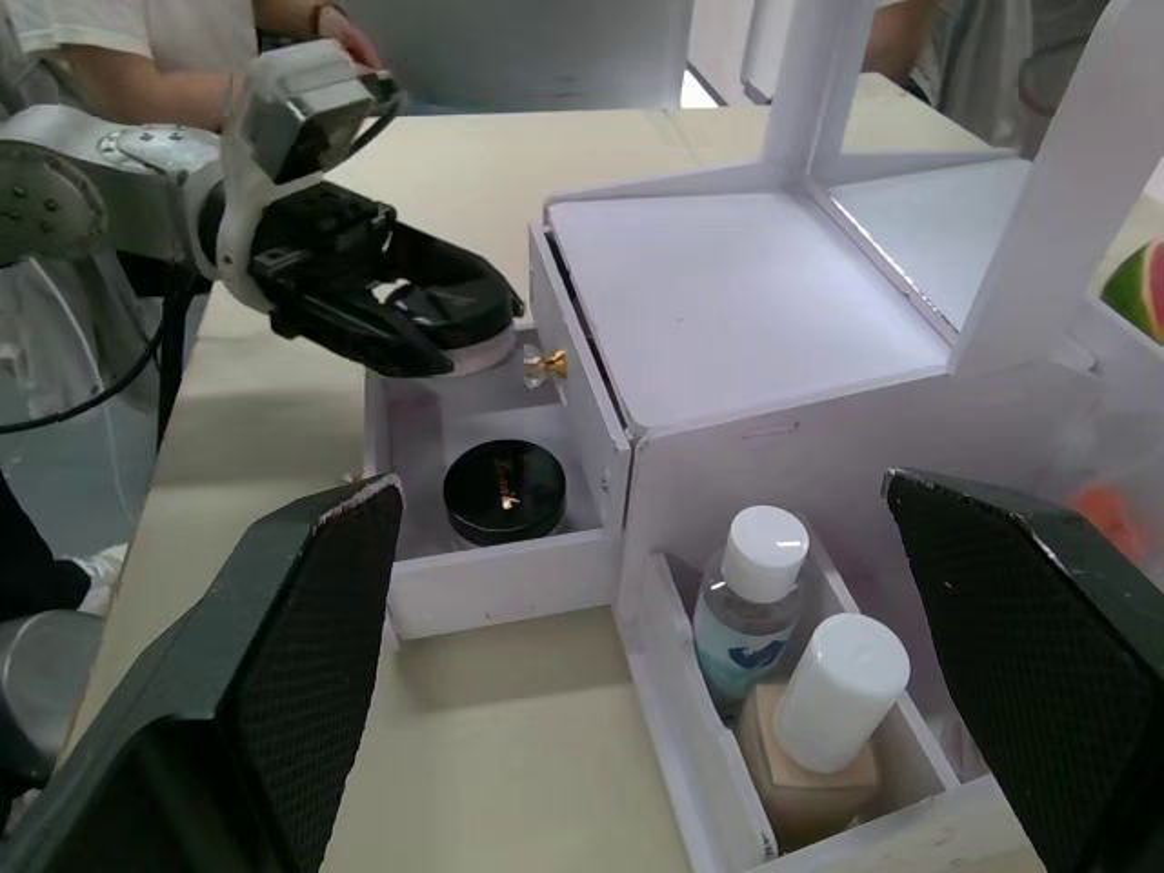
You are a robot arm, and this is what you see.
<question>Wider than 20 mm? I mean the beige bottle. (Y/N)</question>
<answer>Y</answer>
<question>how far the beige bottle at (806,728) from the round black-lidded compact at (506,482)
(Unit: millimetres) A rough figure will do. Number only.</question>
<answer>162</answer>
